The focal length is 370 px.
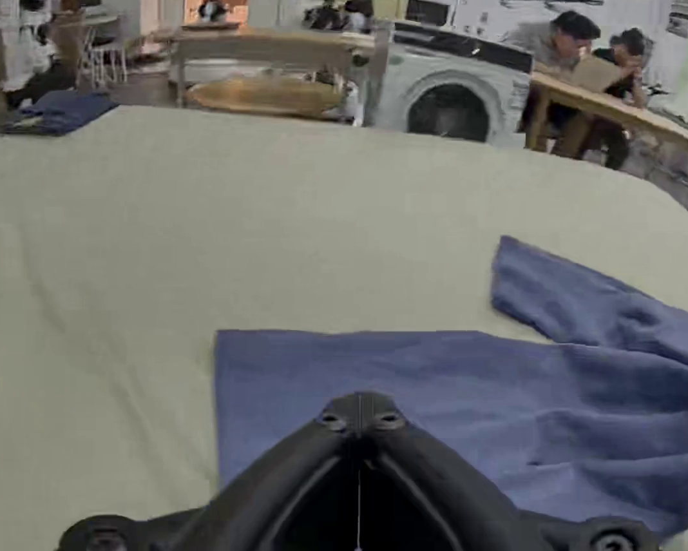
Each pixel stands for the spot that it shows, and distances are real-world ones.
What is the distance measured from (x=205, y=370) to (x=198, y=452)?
7.2cm

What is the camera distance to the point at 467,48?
1.095 metres

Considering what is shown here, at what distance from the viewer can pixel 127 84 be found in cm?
318.2

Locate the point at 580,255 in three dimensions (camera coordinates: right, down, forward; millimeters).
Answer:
(373, -23, 501)

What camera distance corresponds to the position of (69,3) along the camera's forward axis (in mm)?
2836

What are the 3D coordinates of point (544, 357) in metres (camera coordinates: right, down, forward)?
(0.197, 0.087, 0.327)

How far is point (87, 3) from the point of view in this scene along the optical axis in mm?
3116

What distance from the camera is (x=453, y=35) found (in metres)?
1.077

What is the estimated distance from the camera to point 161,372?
0.274 meters

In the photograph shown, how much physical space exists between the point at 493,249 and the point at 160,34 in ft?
4.651

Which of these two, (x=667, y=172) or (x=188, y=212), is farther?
(x=667, y=172)

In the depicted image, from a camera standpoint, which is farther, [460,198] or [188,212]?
[460,198]

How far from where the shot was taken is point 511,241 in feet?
1.598

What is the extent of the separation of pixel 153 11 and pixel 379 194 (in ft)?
20.078

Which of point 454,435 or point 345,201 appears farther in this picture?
point 345,201

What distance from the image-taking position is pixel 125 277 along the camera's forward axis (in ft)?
1.134

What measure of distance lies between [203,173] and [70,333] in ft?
1.143
